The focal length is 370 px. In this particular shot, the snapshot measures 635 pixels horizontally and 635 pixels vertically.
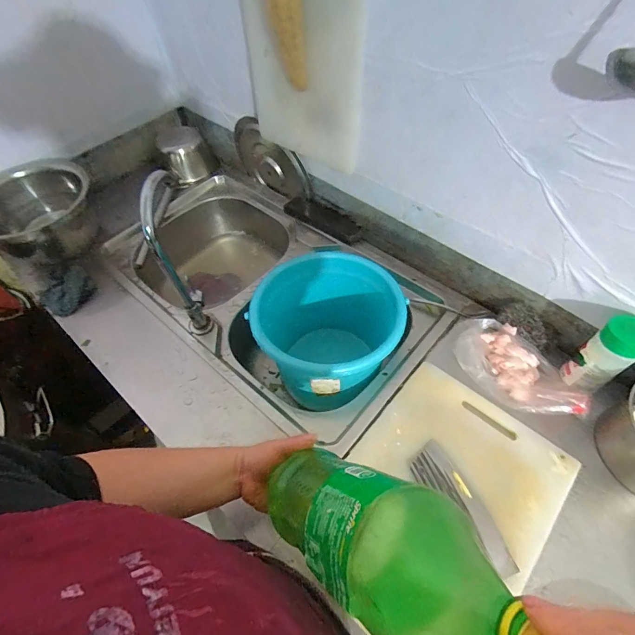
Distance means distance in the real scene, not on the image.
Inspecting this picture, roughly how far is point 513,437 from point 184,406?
0.565 meters

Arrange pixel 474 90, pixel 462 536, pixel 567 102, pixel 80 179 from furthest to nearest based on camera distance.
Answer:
pixel 80 179 → pixel 474 90 → pixel 567 102 → pixel 462 536

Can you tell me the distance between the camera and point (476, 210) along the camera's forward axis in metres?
0.632

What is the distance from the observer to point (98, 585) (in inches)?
6.39

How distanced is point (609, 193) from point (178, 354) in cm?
74.1

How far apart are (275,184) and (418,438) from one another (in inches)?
30.04

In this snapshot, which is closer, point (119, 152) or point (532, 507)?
point (532, 507)

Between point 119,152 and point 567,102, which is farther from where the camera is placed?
point 119,152

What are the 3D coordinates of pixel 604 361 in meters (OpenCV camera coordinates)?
(0.445, 0.068, 0.576)

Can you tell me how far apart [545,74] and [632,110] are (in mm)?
104

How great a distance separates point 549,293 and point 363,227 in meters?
0.414

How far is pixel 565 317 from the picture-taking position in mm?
657

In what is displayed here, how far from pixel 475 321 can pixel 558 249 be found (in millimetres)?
184

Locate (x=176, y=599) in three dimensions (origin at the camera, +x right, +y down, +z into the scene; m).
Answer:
(-0.067, 0.134, 0.176)

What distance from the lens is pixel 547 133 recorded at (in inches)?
19.08

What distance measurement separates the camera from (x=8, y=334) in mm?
1016

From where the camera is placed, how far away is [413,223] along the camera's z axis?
0.746 meters

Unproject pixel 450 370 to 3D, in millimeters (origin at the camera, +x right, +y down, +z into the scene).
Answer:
(236, 95, 660)

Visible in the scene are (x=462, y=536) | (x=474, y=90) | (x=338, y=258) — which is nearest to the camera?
(x=462, y=536)

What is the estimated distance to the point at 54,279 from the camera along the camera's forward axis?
2.780 ft

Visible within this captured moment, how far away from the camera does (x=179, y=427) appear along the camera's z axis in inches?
26.01

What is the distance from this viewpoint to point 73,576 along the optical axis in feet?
0.530

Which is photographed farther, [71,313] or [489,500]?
[71,313]
